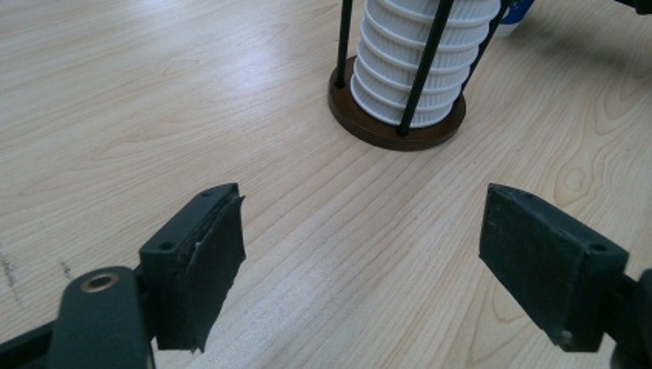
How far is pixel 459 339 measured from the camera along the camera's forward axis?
163 millimetres

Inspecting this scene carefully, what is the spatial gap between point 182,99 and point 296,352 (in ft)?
0.64

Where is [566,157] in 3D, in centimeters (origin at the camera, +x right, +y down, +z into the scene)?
(17.9, -2.0, 24.7)

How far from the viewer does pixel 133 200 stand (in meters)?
0.19

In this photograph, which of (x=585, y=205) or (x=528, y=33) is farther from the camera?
(x=528, y=33)

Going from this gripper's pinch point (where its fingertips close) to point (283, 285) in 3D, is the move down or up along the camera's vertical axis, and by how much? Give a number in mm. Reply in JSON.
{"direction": "down", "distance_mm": 44}

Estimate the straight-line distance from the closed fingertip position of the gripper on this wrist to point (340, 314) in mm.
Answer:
77

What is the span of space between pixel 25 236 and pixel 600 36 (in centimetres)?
54.1

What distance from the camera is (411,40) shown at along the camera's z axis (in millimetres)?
184

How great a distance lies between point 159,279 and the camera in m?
0.07

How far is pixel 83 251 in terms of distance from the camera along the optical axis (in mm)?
173

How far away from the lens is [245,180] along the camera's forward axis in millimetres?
208

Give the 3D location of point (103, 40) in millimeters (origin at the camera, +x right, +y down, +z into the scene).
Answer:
(-190, -123, 283)

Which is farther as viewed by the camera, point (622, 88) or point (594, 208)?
point (622, 88)

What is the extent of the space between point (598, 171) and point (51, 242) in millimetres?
352

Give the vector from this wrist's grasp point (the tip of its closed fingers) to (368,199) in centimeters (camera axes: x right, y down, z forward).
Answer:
(1.6, 0.2, 9.5)

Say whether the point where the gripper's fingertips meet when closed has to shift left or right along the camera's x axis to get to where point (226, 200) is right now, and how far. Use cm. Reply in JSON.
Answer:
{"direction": "left", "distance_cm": 3.7}

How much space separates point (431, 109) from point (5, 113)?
28.7cm

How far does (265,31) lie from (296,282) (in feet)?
0.80

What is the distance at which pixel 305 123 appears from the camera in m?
0.24

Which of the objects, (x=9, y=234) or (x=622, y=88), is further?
(x=622, y=88)

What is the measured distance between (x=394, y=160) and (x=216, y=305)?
17.2cm

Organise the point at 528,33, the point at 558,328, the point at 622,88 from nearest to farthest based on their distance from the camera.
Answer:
1. the point at 558,328
2. the point at 622,88
3. the point at 528,33

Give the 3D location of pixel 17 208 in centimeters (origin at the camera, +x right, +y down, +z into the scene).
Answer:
(-17.1, 1.3, 18.4)

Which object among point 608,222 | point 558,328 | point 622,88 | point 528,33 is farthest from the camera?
point 528,33

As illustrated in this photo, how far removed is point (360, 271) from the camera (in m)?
0.18

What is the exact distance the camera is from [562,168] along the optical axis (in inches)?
9.45
